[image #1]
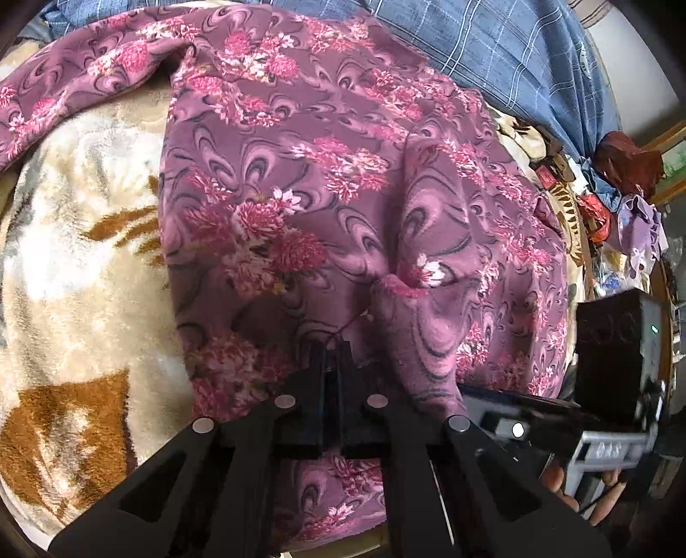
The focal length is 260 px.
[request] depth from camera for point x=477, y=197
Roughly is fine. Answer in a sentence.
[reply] Relative to the camera, point x=477, y=197 sits at a depth of 185mm.
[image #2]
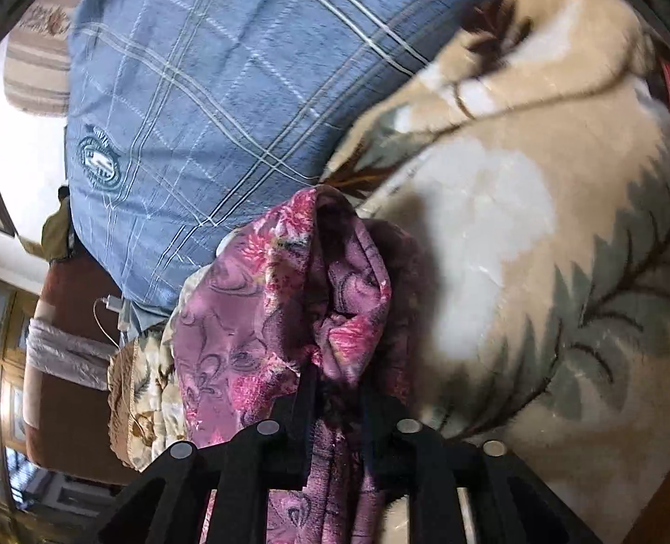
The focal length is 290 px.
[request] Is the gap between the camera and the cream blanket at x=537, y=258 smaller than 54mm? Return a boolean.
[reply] false
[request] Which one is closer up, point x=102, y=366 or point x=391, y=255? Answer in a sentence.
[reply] From the camera's viewpoint, the closer of point x=102, y=366 and point x=391, y=255 is point x=391, y=255.
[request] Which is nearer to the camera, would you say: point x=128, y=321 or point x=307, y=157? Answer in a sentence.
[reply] Between point x=307, y=157 and point x=128, y=321, the nearer to the camera turns out to be point x=307, y=157.
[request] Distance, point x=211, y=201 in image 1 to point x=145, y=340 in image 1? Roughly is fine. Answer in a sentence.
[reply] A straight line from point x=211, y=201 in image 1 to point x=145, y=340 in image 1 would be 69mm long.
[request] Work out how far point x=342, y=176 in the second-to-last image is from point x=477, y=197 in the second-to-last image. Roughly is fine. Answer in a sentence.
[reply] The distance from point x=342, y=176 in the second-to-last image to point x=477, y=197 in the second-to-last image is 122mm.
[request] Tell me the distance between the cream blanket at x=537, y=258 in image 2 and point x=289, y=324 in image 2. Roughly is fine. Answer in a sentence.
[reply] The vector from the cream blanket at x=537, y=258 in image 2 to point x=289, y=324 in image 2 has a length of 98mm.
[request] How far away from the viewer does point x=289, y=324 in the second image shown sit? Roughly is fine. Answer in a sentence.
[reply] Along the camera's viewing axis, point x=289, y=324 in the second image shown is 100mm out.
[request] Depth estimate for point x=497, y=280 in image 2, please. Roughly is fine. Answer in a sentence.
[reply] Point x=497, y=280 in image 2 lies at roughly 101mm from the camera.
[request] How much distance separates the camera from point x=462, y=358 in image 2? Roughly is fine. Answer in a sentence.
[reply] As far as I can tell, point x=462, y=358 in image 2 is 102mm from the camera.
